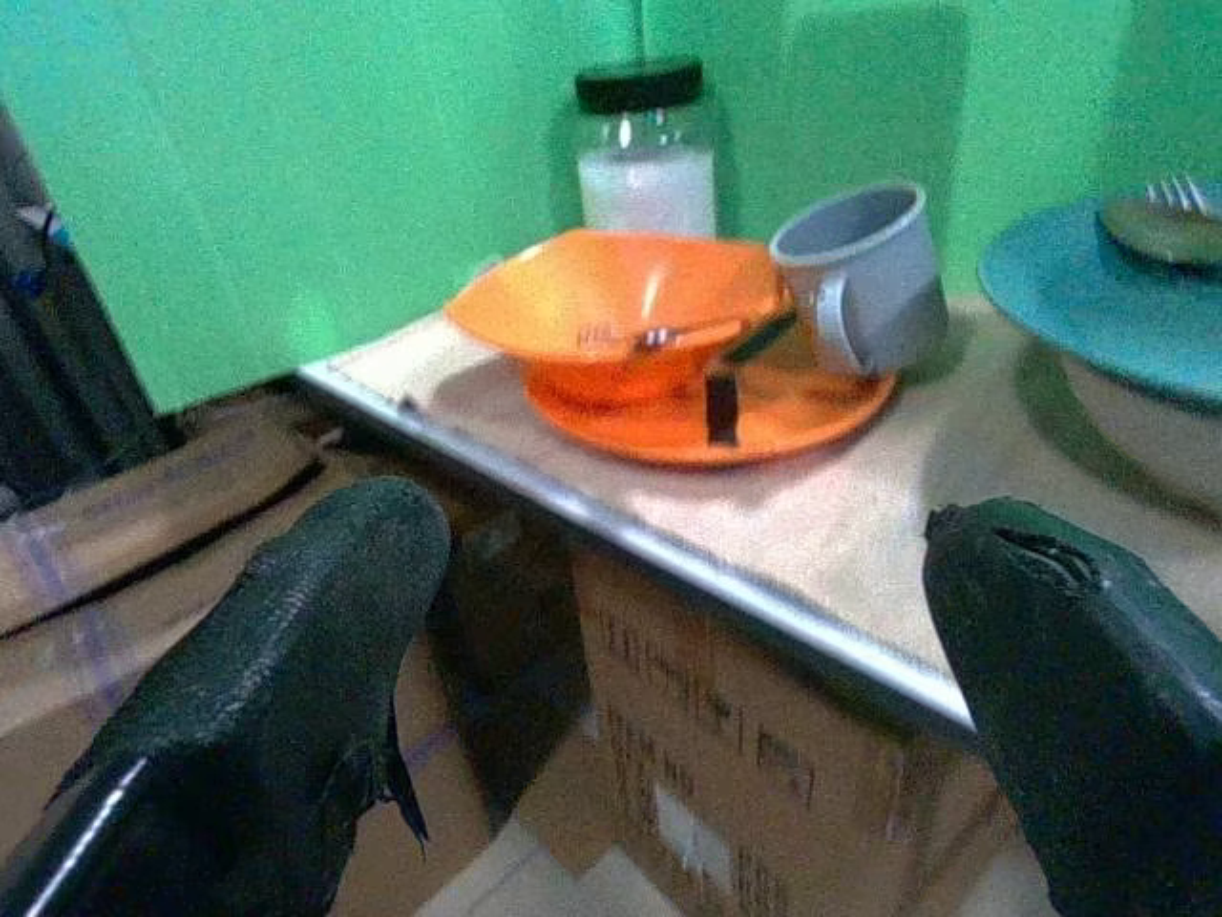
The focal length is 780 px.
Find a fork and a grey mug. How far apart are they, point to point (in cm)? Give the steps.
Fork: at (1182, 190), depth ≈ 35.3 cm
Grey mug: at (863, 272), depth ≈ 36.0 cm
Difference across the image ≈ 15.0 cm
Depth difference = 36.0 - 35.3 = 0.7 cm
Total distance = √(difference across the image² + depth difference²) = √(15.0² + 0.7²) = 15.0 cm
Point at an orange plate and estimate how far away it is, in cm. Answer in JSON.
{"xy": [802, 411], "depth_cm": 38.8}
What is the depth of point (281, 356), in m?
0.507
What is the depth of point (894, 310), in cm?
37.3
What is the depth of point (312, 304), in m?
0.508
